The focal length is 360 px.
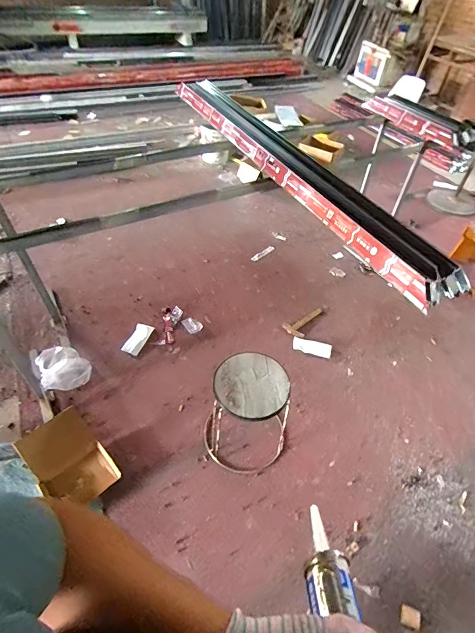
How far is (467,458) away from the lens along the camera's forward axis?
5.608 ft

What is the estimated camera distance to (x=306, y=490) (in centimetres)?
154.3

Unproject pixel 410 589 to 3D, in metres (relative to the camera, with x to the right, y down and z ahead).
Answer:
(0.645, 1.019, 1.328)

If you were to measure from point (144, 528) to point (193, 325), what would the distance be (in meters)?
1.082

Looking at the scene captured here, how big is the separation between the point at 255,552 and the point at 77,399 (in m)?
1.089

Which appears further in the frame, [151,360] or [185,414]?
[151,360]

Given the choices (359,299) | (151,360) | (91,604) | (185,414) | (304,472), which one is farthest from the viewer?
(359,299)

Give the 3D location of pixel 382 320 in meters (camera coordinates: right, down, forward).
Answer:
(0.940, 0.029, 2.305)

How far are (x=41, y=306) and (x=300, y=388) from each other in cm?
168.4

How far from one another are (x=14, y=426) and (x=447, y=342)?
257.9 centimetres

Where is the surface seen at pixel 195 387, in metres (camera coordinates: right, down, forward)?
(-0.220, 0.372, 1.871)

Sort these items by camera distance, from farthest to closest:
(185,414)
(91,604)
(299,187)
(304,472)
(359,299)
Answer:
1. (359,299)
2. (185,414)
3. (304,472)
4. (299,187)
5. (91,604)

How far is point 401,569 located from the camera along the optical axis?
136.2 cm

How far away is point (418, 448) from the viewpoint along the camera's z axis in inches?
66.92

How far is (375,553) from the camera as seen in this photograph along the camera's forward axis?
1.384 meters

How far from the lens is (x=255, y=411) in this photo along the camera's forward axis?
1.279m

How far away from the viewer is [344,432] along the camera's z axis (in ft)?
5.686

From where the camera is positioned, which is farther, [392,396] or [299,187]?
[392,396]

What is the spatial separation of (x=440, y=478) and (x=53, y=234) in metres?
1.899

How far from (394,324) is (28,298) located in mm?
2365

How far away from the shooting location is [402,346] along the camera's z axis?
2.189 m

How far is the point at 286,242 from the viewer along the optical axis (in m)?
2.886

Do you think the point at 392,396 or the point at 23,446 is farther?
the point at 392,396
